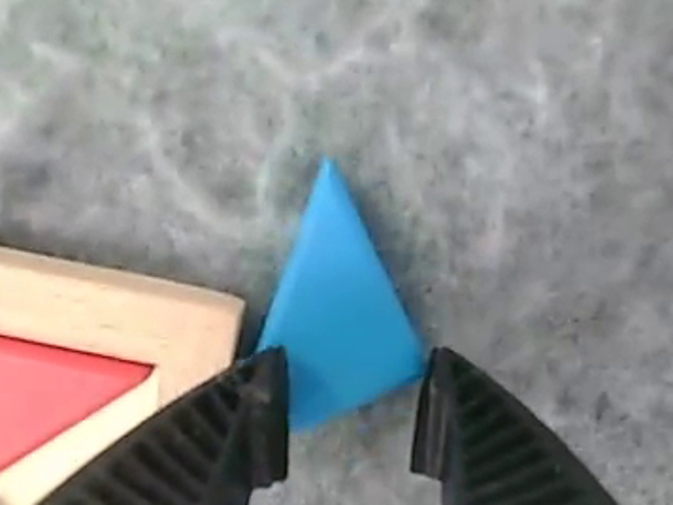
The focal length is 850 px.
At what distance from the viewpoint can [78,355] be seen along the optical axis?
12.2 cm

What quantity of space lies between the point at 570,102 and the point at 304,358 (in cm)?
5.4

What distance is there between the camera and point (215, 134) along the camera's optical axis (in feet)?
0.414

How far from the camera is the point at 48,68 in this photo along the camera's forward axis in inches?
4.86

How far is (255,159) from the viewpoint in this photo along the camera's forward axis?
127mm

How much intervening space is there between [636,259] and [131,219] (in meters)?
0.077

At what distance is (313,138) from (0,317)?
0.169ft

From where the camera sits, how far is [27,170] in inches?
4.97

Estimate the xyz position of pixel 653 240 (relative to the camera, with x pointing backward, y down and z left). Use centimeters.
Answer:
(-13.2, -0.2, -4.8)

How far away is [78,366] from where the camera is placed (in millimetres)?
121

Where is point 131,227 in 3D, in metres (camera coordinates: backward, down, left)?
(-0.128, -0.004, 0.031)

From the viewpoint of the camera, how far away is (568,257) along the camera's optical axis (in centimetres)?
13.2

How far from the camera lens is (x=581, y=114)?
5.02 inches

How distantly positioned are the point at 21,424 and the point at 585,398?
85 millimetres

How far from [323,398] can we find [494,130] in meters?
0.047

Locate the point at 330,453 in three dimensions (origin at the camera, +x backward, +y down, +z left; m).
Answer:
(-0.137, 0.032, 0.001)

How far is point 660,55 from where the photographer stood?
4.98 inches
